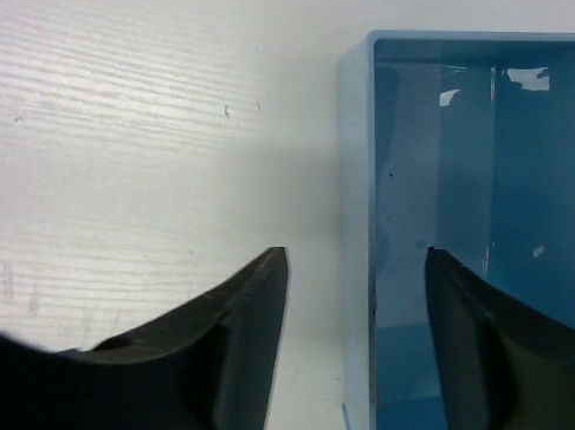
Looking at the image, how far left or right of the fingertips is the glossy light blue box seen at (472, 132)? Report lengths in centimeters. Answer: 5.2 cm to the right
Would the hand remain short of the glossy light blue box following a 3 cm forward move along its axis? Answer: yep
